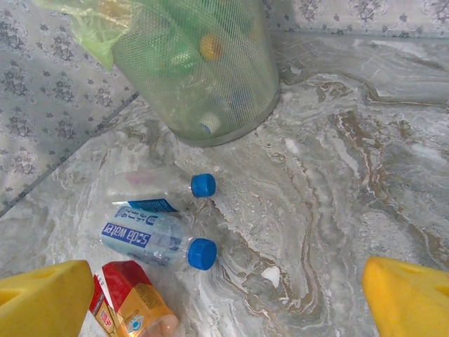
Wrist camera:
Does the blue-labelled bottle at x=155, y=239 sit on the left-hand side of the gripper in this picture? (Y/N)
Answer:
Y
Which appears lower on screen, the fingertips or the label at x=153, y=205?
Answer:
the fingertips
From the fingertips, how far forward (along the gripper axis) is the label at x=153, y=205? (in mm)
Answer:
roughly 238mm
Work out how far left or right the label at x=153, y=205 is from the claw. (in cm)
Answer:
left: 9.6cm
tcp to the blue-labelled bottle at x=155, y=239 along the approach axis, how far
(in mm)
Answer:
roughly 171mm
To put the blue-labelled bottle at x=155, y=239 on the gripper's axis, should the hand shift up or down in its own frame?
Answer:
down
